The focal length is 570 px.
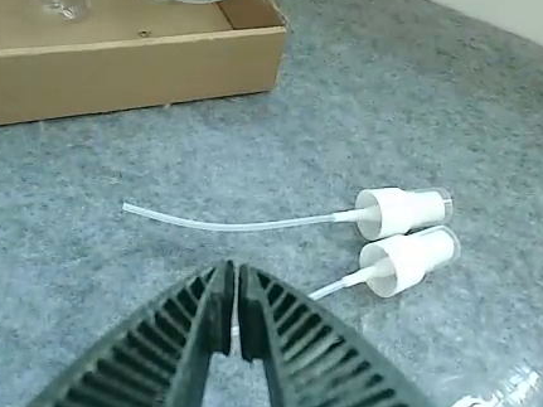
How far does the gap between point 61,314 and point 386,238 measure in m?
0.130

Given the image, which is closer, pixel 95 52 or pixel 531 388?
pixel 531 388

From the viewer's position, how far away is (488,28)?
0.410 metres

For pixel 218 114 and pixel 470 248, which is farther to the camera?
pixel 218 114

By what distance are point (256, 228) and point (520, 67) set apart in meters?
0.243

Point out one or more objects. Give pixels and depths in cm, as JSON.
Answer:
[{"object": "cardboard box", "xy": [114, 67], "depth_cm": 26.5}]

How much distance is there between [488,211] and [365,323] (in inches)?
3.87

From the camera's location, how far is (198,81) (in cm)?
29.0

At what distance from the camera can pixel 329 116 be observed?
314 mm

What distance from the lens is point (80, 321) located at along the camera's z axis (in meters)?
0.212

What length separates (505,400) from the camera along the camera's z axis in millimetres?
217

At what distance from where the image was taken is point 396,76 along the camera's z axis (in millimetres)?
351

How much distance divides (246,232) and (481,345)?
107mm

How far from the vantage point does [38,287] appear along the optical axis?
219mm

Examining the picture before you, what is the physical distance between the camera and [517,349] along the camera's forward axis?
0.762 ft

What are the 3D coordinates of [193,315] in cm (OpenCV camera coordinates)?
(-1.6, 2.2, 11.5)

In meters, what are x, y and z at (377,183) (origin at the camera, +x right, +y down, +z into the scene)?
(0.053, -0.010, 0.284)

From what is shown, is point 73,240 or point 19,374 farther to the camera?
point 73,240
